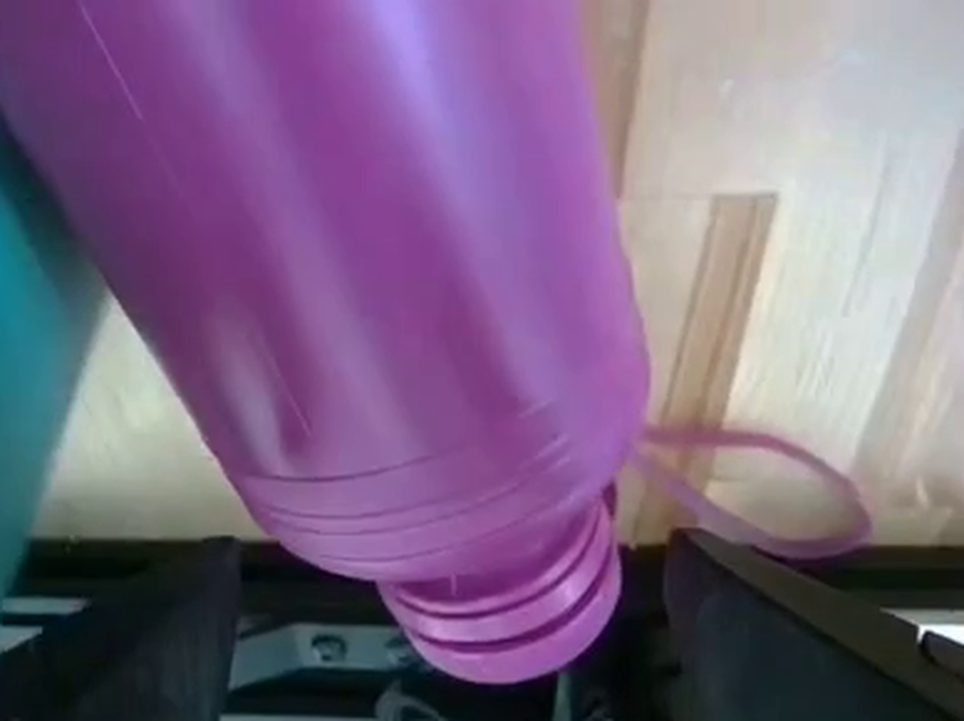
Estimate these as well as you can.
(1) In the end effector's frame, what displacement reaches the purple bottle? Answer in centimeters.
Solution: Seen from the gripper's frame, the fingertips reach the purple bottle by moving 2.0 centimetres to the left, 5.3 centimetres up and 0.8 centimetres forward.
